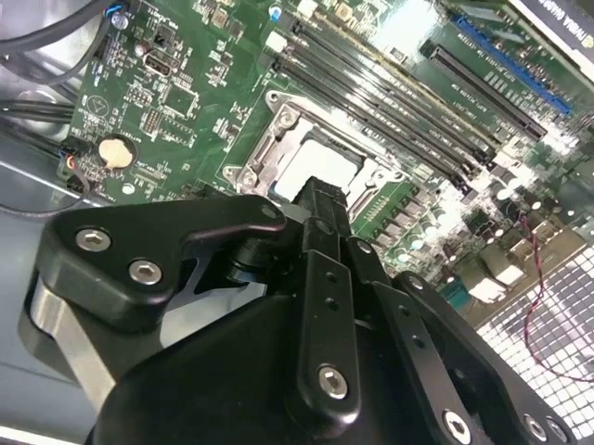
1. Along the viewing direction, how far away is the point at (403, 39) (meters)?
0.198 m
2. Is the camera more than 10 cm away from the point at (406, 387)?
nope
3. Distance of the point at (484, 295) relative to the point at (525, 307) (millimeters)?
27 mm
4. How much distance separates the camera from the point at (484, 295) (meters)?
0.267 m
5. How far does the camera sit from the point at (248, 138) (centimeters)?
23.0 cm
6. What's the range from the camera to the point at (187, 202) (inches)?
3.9 in
